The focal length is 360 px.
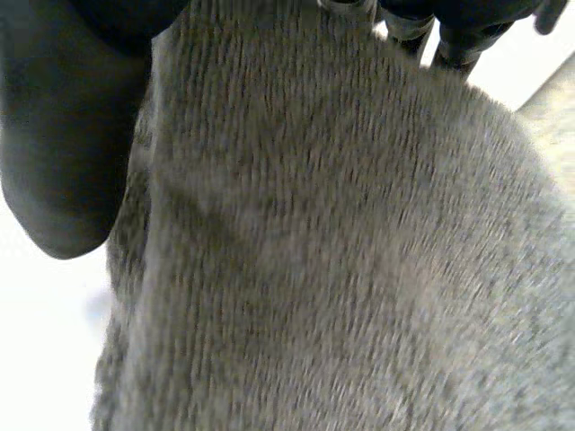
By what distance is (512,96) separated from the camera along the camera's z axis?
2.663 feet

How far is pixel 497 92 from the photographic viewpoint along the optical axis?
0.805m

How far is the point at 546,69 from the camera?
0.776 m

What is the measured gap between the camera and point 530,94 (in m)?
0.812

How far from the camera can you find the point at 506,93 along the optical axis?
80.8cm

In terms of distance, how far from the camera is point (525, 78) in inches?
30.98

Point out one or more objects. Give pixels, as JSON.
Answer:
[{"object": "towel", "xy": [341, 251]}]
